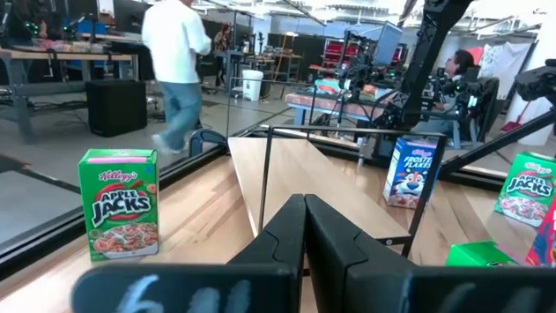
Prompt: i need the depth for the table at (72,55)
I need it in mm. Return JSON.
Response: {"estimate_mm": 2859}

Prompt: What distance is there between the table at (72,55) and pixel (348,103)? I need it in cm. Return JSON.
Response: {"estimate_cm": 280.1}

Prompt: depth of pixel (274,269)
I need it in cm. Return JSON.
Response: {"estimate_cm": 3.5}

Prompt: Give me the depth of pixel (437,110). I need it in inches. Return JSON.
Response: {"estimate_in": 83.5}

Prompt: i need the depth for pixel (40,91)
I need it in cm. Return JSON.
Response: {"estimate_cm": 309.0}

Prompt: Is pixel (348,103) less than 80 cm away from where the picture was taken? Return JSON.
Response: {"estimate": false}

